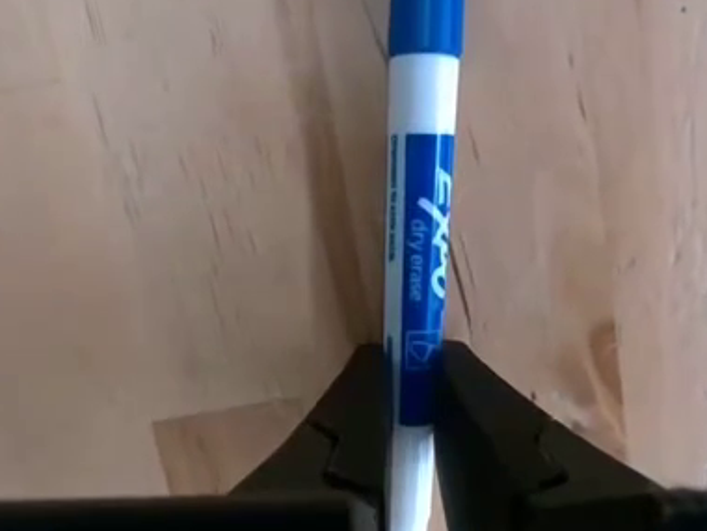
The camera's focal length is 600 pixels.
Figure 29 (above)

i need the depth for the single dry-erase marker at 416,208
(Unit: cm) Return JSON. {"value_cm": 8.9}
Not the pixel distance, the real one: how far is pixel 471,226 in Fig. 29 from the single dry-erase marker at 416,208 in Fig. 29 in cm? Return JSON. {"value_cm": 1.2}
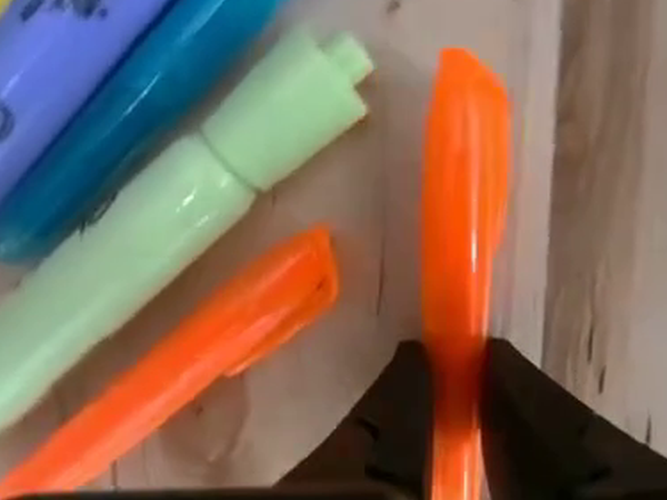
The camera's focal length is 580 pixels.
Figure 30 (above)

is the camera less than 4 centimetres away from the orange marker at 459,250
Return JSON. {"value": false}
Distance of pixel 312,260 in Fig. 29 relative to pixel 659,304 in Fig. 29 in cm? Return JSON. {"value_cm": 5.8}
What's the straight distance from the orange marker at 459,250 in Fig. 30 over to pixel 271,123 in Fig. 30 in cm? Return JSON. {"value_cm": 3.4}
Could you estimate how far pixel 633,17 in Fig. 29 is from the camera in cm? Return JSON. {"value_cm": 9.0}
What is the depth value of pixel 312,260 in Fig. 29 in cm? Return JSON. {"value_cm": 9.8}
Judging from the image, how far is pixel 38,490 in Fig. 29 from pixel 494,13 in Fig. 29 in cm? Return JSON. {"value_cm": 11.0}
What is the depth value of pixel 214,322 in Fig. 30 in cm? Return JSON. {"value_cm": 9.2}
